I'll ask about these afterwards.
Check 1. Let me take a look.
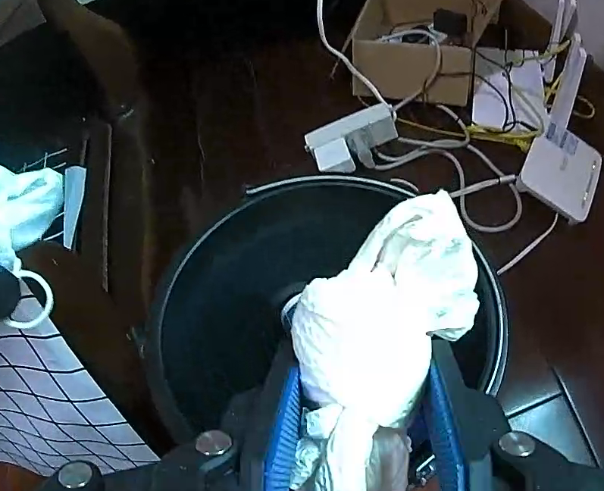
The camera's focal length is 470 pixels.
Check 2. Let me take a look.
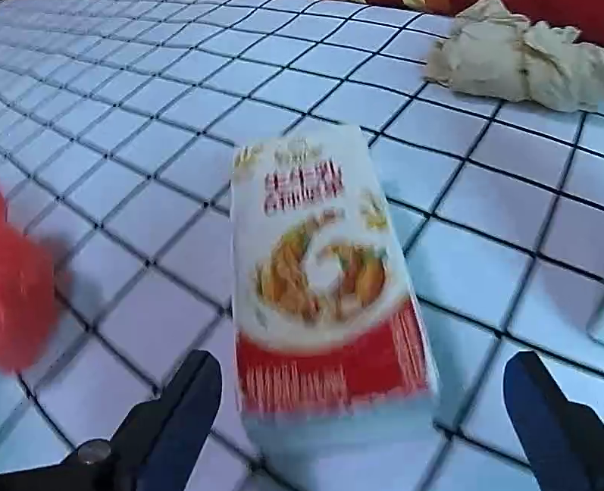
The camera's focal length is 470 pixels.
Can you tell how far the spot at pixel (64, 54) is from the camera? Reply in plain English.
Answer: Roughly 0.391 metres from the viewpoint.
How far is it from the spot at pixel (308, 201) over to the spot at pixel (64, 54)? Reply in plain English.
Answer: They're about 0.382 metres apart.
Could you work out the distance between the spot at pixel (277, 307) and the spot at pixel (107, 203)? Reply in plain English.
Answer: The distance is about 0.142 metres.
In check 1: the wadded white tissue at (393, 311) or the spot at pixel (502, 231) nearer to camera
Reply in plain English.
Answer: The wadded white tissue at (393, 311), by the look of it.
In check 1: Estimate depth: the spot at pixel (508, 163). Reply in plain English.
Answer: Approximately 0.637 metres.
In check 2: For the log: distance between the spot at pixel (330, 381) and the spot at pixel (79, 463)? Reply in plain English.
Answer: The distance is about 0.065 metres.
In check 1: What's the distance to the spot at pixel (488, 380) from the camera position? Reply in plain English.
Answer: Around 0.246 metres.
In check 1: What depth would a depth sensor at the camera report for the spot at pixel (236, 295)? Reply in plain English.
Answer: I'd estimate 0.404 metres.
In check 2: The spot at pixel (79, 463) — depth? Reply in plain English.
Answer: I'd estimate 0.071 metres.
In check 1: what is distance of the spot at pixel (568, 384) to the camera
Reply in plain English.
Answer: 0.453 metres.
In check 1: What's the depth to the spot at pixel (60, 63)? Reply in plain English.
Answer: About 0.722 metres.
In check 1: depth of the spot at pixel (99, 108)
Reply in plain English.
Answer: Estimated at 0.732 metres.
